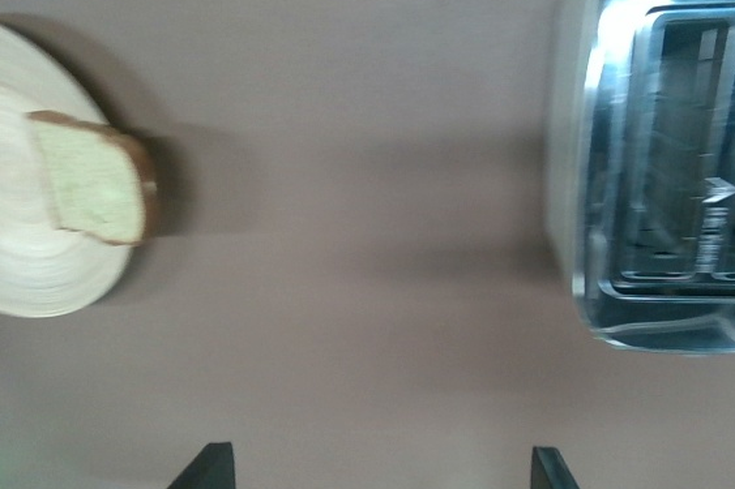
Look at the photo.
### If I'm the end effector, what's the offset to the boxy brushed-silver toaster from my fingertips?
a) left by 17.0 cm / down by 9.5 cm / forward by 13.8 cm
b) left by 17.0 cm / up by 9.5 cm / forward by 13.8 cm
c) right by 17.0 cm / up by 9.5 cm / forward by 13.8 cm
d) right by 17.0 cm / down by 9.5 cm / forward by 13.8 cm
c

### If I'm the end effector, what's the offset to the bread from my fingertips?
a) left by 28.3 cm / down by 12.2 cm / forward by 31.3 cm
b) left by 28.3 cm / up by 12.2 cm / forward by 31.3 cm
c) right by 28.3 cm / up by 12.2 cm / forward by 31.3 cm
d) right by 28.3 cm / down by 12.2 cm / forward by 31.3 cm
b

